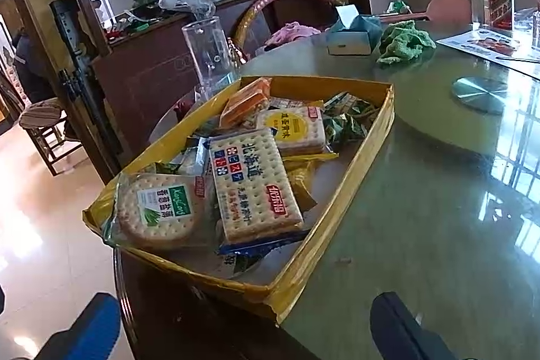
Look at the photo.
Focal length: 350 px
Imagine someone sliding the yellow tray at (x=336, y=200) over to the orange packet at (x=244, y=103). Right or left, in the image?
=> left
Going from the round cracker pack at (x=157, y=208) to the orange packet at (x=244, y=103), what are the camera-frame left/right, up/down and forward/back distances? (Unit: inches)
=> 2.8 right, 4.5 up, 3.7 forward
Given the yellow tray at (x=336, y=200), is the orange packet at (x=244, y=103) down or up from it in the picture?
=> up
